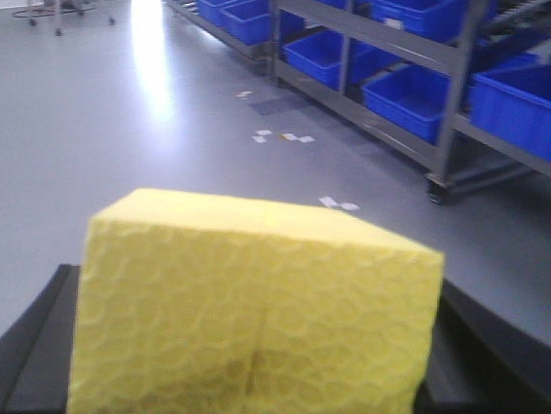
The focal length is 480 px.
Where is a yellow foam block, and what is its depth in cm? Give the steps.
Location: (253, 312)
Opposite edges: (78, 298), (431, 331)
Size in the image = √((431 - 78)² + (331 - 298)²) = 355 px
Physical size ≈ 5.7 cm
Depth = focal length · physical size / size in the image = 480 · 5.7 / 355 = 7.7 cm
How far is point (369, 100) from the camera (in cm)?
215.6
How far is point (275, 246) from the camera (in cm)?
7.5
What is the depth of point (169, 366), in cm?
7.4
